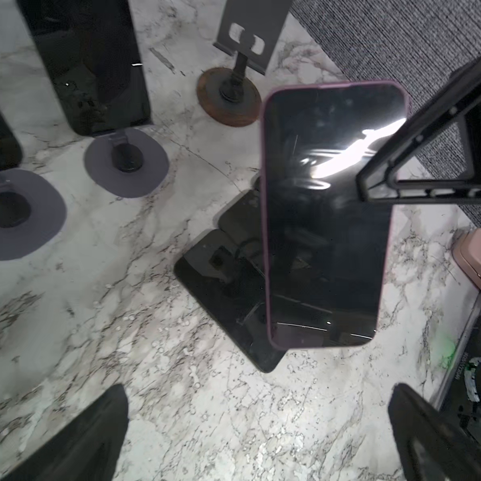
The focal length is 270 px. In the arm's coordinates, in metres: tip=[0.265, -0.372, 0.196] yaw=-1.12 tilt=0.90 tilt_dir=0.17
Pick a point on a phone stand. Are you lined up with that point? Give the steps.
Phone stand: pixel (231, 97)
Spot straight below the gripper: (188, 378)
Offset right in the image ~ 0.025 m
Offset up in the image ~ 0.330 m
Image right, in the arm's axes = (cos(yaw), sin(yaw)) = (cos(-1.12), sin(-1.12)) = (0.436, -0.900)
Image up, in the arm's axes = (-sin(yaw), cos(yaw)) = (0.900, 0.436)
Move = offset right * image right + offset up * image up = 0.025 * (0.436, -0.900) + 0.330 * (0.900, 0.436) = (0.308, 0.121) m
Goal = tip + move = (0.265, -0.372) + (0.308, 0.121) = (0.573, -0.251) m
Length of the move = sqrt(0.308**2 + 0.121**2) = 0.331 m
Lined up (within 0.02 m)? 0.331 >= 0.02, so no
